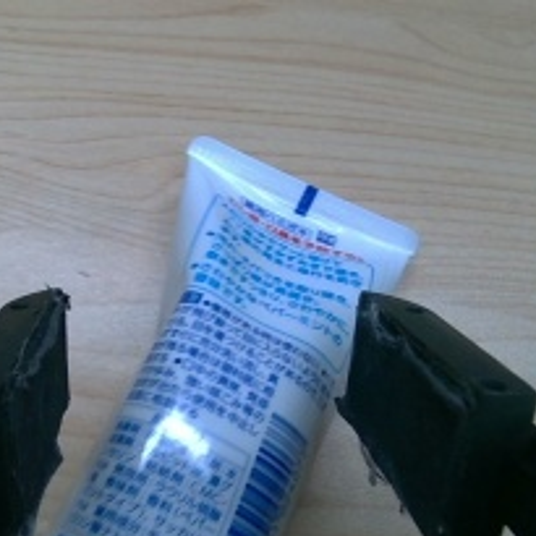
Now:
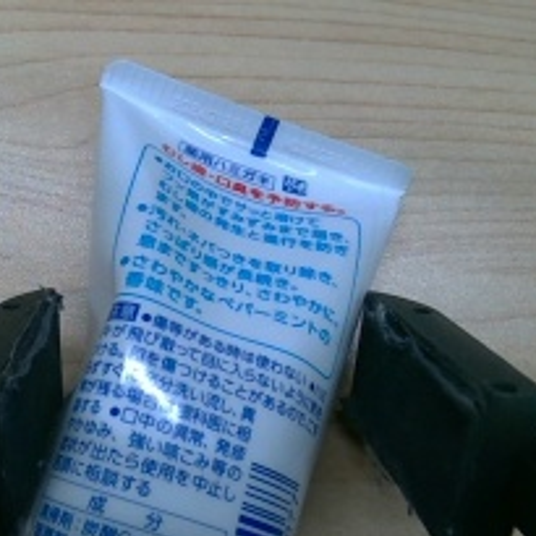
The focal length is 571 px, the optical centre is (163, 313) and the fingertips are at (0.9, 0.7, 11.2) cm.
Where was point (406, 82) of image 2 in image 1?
[399, 162]
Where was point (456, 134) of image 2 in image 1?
[438, 201]
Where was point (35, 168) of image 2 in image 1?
[114, 213]
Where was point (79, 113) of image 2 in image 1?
[149, 176]
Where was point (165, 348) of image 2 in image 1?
[217, 324]
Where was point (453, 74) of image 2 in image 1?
[437, 158]
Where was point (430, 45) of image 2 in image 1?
[418, 136]
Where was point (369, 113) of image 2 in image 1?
[371, 183]
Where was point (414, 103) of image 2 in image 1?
[405, 177]
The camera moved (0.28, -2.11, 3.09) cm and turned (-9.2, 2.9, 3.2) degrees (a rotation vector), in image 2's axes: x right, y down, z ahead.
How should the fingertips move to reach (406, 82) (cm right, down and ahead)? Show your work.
Match in image 1: (399, 162)
Lens distortion: small
With the camera's turn undone = (399, 162) rotated by (9.2, -2.9, -3.2) degrees = (367, 50)
Shift in x = 367 − 406 = -39 px
Pixels from centre = 367 − 163 = 204 px
Depth = (focal length × move right − pixels from centre × move ahead) / shift = (571 × 0.28 − 204 × 3.09) / (-39) = (159.88 − 630.36) / (-39) = -470.48 / (-39) = 12.1 cm
Right of the camera = (x − centre x) × depth / focal length = (406 − 163) × 12.1 / 571 = 5.1 cm
Down from the camera = (y − centre y) × depth / focal length = (82 − 313) × 12.1 / 571 = -4.9 cm
Offset = (right, down, depth) − fingertips = (5.1, -4.9, 12.1) − (0.9, 0.7, 11.2) = (4.2, -5.6, 0.9) cm
Is that point where the fingertips would close? no
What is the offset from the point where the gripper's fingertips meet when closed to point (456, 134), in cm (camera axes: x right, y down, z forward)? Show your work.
Match in image 1: (438, 201)
Lens distortion: small
With the camera's turn undone = (438, 201) rotated by (9.2, -2.9, -3.2) degrees = (406, 91)
Shift in x = 406 − 456 = -50 px
Pixels from centre = 406 − 163 = 243 px
Depth = (focal length × move right − pixels from centre × move ahead) / shift = (571 × 0.28 − 243 × 3.09) / (-50) = (159.88 − 750.87) / (-50) = -590.99 / (-50) = 11.8 cm
Right of the camera = (x − centre x) × depth / focal length = (456 − 163) × 11.8 / 571 = 6.1 cm
Down from the camera = (y − centre y) × depth / focal length = (134 − 313) × 11.8 / 571 = -3.7 cm
Offset = (right, down, depth) − fingertips = (6.1, -3.7, 11.8) − (0.9, 0.7, 11.2) = (5.2, -4.4, 0.6) cm
Is that point where the fingertips would close? no
